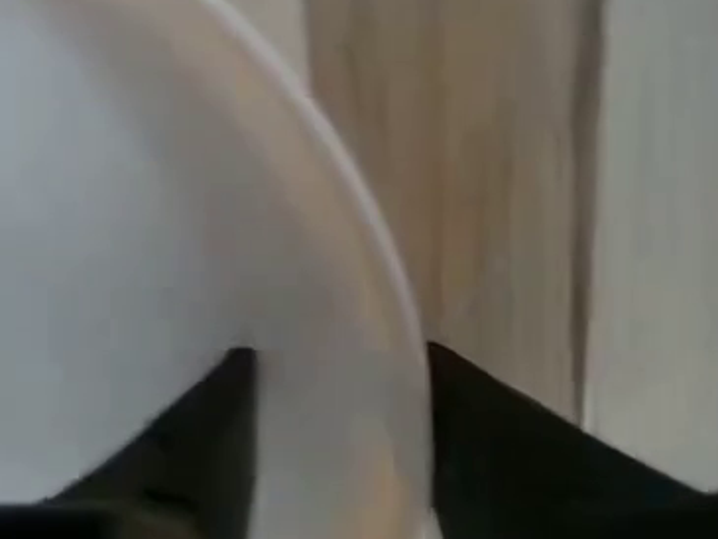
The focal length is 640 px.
depth of pixel column 471, row 83 = 9.5 centimeters
pixel column 239, row 288 observed depth = 10.2 centimeters
dist pixel column 219, row 323 to pixel column 26, row 160 = 4.0 centimeters
